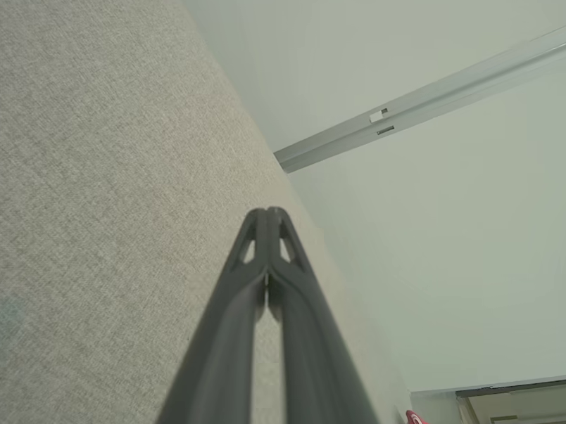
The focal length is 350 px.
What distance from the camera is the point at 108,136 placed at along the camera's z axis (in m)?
0.193

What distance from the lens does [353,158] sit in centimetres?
77.9

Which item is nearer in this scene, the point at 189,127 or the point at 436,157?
the point at 189,127

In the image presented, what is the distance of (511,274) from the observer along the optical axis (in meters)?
0.894

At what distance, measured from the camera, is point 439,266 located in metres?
0.920

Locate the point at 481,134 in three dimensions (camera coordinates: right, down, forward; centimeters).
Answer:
(39.2, -15.3, 70.0)

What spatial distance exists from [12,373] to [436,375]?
1.335 m

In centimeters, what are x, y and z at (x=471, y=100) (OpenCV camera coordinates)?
(34.9, -20.6, 65.4)

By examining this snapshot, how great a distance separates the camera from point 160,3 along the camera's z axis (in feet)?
0.962

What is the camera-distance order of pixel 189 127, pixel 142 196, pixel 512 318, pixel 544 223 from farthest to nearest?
pixel 512 318 → pixel 544 223 → pixel 189 127 → pixel 142 196

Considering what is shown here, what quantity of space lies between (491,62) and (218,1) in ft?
1.613

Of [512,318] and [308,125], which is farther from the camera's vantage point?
[512,318]

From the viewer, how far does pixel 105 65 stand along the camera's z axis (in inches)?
8.16

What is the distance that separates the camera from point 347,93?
67.7 cm

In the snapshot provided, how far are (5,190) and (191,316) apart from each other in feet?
0.398

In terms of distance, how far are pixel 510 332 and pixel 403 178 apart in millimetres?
602

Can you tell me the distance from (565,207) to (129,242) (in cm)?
90.3

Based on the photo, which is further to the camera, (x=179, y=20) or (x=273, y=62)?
(x=273, y=62)

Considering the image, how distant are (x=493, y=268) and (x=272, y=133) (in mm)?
646

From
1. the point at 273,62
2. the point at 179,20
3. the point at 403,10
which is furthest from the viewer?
the point at 273,62

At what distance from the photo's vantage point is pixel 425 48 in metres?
0.604

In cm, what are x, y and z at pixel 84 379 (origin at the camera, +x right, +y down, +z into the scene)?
(-8.7, 7.4, 14.5)

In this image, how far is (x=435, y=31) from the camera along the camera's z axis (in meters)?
0.585
